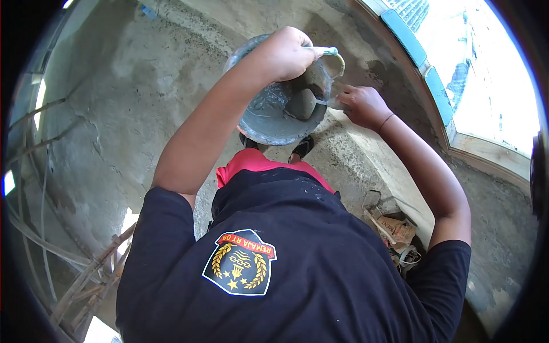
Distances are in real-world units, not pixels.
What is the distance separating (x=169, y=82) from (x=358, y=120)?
4.554 feet

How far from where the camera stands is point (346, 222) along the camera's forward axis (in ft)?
0.927

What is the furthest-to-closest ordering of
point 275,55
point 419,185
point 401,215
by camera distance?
point 401,215, point 419,185, point 275,55

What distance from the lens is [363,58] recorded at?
1.316 feet

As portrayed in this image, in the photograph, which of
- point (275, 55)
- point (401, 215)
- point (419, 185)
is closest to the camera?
point (275, 55)

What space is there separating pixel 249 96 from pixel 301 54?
0.271ft

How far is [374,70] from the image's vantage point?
41.0 cm

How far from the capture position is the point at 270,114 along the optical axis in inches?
21.92

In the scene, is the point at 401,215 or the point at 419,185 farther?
the point at 401,215

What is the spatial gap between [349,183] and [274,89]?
1172 mm

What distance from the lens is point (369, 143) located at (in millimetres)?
1021

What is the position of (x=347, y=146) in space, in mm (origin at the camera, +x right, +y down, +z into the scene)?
(579, -227, 1306)

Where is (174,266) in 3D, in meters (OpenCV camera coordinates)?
(-0.111, 0.101, 0.154)

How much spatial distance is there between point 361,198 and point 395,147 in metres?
1.367

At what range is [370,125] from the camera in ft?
1.052

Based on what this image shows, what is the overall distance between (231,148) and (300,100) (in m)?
0.900

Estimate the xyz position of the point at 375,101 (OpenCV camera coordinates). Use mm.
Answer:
(213, -155, 303)

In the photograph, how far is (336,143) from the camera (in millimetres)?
1309

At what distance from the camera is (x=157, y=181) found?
0.240 m

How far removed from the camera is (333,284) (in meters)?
0.171

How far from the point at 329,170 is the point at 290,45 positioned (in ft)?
4.387
